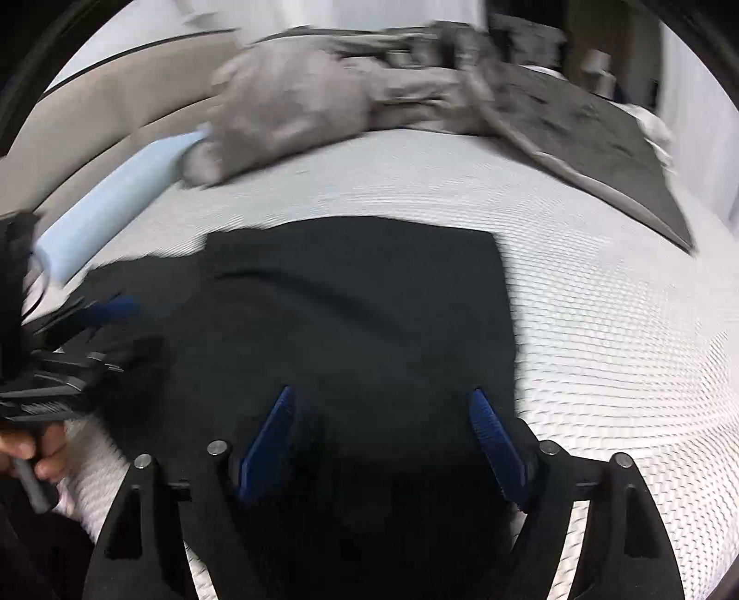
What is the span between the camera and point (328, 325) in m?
0.19

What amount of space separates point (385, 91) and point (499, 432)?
2.481 ft

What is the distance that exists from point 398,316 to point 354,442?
86mm

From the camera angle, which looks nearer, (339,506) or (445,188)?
(339,506)

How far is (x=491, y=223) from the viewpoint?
0.32 m

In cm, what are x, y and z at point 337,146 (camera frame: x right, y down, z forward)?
(-10.5, -40.3, 58.6)

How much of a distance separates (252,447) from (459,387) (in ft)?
0.39

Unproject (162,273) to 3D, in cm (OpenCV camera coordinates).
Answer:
(-30.1, -5.7, 29.9)

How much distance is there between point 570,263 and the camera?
256 millimetres

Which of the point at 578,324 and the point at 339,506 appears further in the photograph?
the point at 578,324

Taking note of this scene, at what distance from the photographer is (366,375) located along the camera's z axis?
6.36 inches

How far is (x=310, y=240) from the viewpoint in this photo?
0.23 meters

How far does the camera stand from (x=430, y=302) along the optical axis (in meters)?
0.20

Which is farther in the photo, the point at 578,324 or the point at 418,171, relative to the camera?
the point at 418,171

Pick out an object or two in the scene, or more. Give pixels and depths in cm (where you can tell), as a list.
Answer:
- beige headboard [93, 120]
- pants [360, 286]: 20.1 cm
- light blue pillow [116, 203]

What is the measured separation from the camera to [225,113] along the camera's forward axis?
373 mm

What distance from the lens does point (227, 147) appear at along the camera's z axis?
439 mm

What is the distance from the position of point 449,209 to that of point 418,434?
29.5 centimetres
